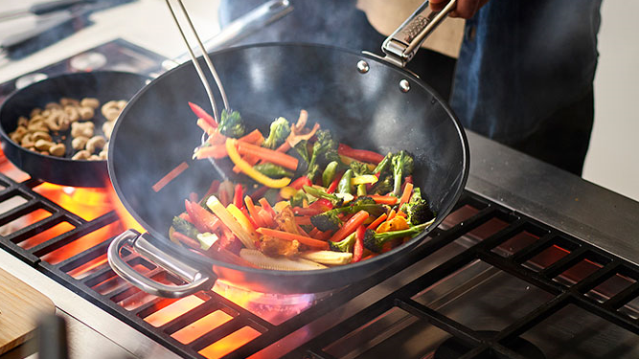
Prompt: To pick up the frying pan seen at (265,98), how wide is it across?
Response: about 0.30 meters

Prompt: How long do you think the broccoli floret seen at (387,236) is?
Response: about 0.06 meters

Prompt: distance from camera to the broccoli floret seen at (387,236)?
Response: about 1.22 meters

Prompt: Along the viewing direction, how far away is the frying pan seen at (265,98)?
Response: about 1.38 meters

